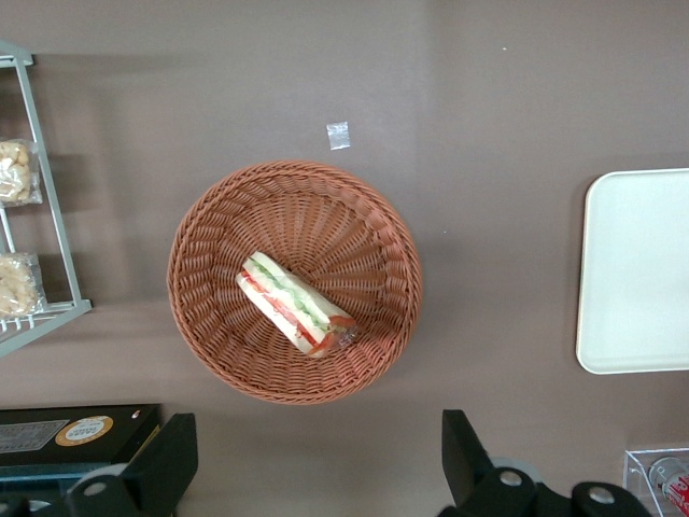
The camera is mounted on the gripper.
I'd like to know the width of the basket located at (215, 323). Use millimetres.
Approx. 296 mm
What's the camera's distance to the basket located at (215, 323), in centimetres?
Approx. 52.9 cm
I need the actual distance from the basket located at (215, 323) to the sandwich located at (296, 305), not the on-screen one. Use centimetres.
Approx. 14.2 cm
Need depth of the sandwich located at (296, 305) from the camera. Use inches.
Approx. 17.6 in
